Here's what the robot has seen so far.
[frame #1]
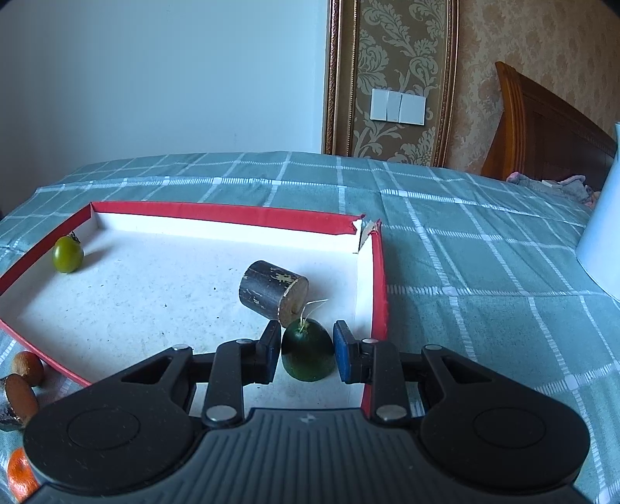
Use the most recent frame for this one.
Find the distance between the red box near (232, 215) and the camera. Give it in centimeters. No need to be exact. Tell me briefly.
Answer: Roughly 26 cm.
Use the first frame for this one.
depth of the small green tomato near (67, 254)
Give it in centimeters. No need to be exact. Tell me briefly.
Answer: The depth is 20 cm.
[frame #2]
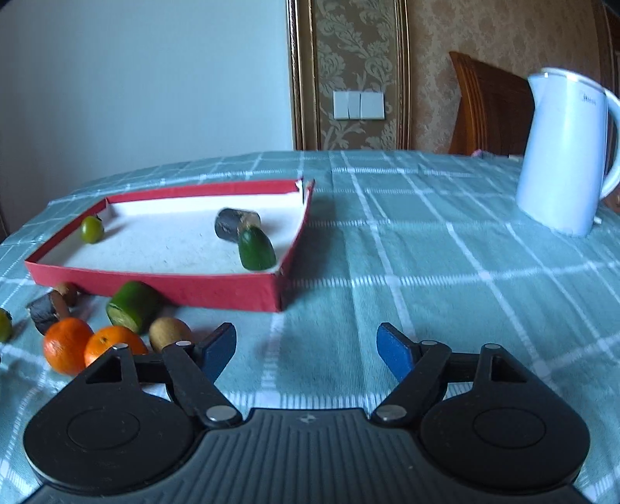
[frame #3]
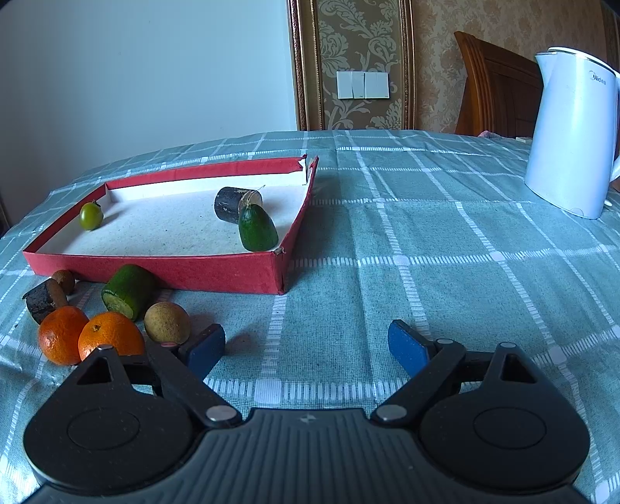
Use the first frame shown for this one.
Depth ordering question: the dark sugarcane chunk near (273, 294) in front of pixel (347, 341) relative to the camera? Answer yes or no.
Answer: no
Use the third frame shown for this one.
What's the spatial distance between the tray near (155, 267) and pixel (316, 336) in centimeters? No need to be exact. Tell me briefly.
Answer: Around 12 cm, point to point.
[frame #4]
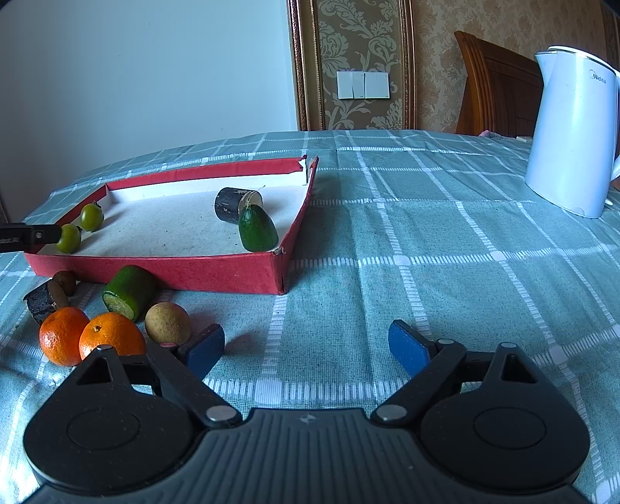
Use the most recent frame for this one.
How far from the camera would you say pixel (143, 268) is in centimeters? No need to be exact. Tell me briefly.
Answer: Roughly 19 cm from the viewpoint.
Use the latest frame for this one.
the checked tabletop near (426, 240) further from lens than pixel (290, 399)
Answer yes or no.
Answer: yes
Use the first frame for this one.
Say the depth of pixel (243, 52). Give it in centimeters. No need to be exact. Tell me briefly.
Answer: Roughly 61 cm.
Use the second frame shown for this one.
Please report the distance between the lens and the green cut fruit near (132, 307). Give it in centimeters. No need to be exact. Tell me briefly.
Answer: I'd say 18 cm.
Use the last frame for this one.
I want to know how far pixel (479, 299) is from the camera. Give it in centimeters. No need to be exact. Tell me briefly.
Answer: I'd say 17 cm.
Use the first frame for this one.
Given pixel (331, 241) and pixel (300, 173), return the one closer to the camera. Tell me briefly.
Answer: Pixel (331, 241).
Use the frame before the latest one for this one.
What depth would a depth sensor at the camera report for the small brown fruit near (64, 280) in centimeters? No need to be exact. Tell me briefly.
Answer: Around 19 cm.
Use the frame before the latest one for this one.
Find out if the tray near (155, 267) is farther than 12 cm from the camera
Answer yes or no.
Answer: yes
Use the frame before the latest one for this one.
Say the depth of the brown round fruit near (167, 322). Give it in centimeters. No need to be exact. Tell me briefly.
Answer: It's about 15 cm away.
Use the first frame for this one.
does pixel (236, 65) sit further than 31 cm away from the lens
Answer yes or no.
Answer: yes
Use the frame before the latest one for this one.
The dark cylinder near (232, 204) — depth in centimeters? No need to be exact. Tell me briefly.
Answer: It's 25 cm away.
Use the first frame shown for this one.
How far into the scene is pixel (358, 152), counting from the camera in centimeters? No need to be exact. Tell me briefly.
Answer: The camera is 75 cm from pixel (358, 152).
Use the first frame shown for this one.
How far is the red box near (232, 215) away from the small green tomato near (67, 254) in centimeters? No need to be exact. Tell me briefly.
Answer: It comes to 17 cm.
